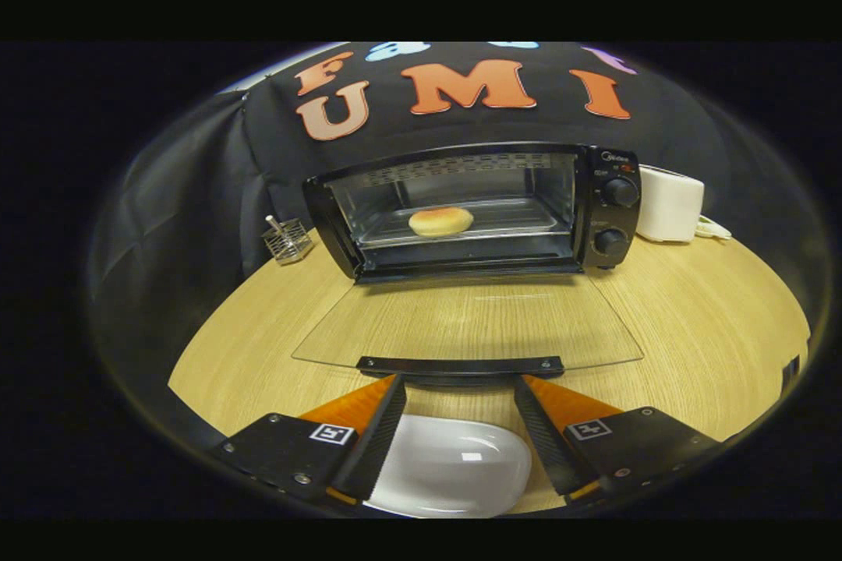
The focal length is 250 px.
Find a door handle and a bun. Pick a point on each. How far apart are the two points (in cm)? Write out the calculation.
Door handle: pixel (460, 364), depth ≈ 19.4 cm
Bun: pixel (440, 220), depth ≈ 27.0 cm
Offset in the image plane ≈ 15.6 cm
Depth offset = 27.0 - 19.4 = 7.6 cm
Distance = sqrt(offset in the image plane^2 + depth offset^2) = sqrt(15.6^2 + 7.6^2) = 17.4 cm
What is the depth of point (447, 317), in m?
0.282
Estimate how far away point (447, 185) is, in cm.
44.3
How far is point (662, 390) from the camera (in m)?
0.152
